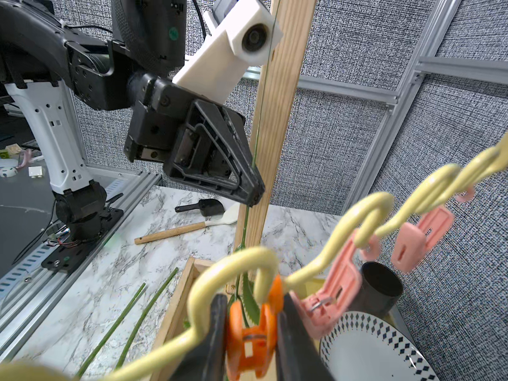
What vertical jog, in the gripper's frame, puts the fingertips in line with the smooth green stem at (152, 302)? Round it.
31 cm down

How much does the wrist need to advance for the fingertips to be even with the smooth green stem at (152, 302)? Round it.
23 cm

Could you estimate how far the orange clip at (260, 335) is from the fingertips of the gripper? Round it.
2 cm

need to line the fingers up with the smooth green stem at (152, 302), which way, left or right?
left

